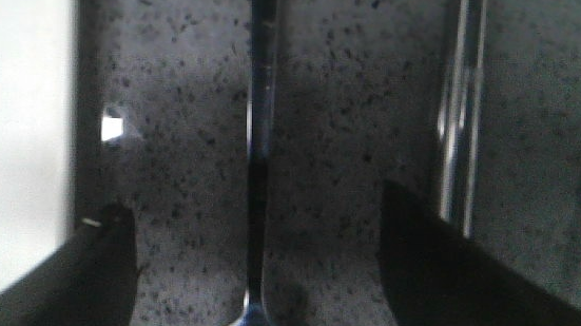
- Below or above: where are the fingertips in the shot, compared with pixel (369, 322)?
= above
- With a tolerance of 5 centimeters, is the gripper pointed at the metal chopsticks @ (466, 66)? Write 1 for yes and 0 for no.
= 0
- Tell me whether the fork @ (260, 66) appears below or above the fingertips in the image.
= above
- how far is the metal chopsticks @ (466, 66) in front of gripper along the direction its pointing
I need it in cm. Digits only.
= 3.8
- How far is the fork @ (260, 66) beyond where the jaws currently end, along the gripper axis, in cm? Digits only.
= 3.5
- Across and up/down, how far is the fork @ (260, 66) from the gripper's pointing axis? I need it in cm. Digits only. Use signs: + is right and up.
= [-0.1, 2.9]
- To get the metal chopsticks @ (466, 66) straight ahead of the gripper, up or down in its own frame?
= up
